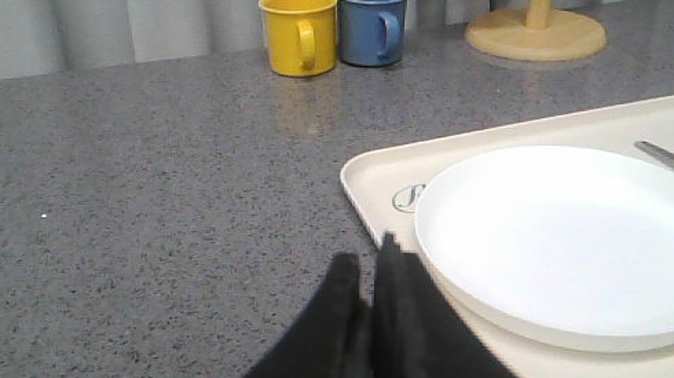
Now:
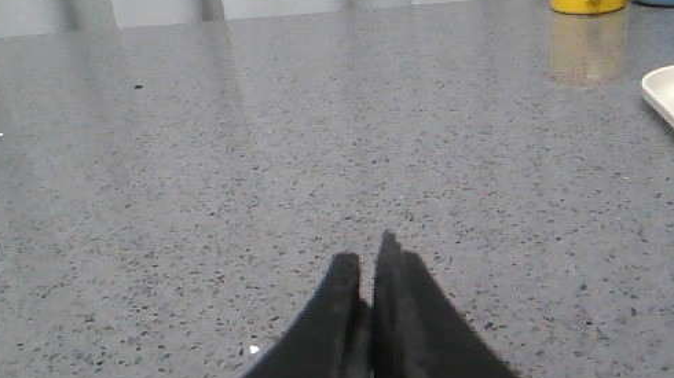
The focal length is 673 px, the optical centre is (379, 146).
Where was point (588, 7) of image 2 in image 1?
[302, 71]
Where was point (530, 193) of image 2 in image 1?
[245, 309]
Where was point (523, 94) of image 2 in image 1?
[243, 184]
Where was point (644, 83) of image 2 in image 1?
[342, 173]
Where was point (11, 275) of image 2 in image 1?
out of view
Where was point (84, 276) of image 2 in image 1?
out of view
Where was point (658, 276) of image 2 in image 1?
out of view
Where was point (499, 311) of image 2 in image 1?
out of view
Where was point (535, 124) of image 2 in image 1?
[253, 222]
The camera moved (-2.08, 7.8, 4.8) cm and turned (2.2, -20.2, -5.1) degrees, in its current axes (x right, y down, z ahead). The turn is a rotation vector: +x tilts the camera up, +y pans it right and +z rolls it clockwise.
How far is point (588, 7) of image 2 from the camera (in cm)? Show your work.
In image 1: (302, 71)
Lens distortion: small
Without the rotation = (302, 71) rotated by (-2.2, 20.2, 5.1) degrees = (548, 100)
Disparity in y = 100 − 7 = 93 px
Pixels from centre = 100 − 146 = -46 px
Depth = (focal length × move down − pixels from centre × move ahead) / disparity = (673 × 7.8 − (-46) × 4.8) / 93 = (5249.4 − (-220.8)) / 93 = 5470.2 / 93 = 58.8 cm
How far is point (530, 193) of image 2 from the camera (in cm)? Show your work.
In image 1: (245, 309)
Lens distortion: small
Without the rotation = (245, 309) rotated by (-2.2, 20.2, 5.1) degrees = (469, 333)
Disparity in y = 333 − 193 = 140 px
Pixels from centre = 333 − 146 = 187 px
Depth = (focal length × move down − pixels from centre × move ahead) / disparity = (673 × 7.8 − 187 × 4.8) / 140 = (5249.4 − 897.6) / 140 = 4351.8 / 140 = 31.1 cm
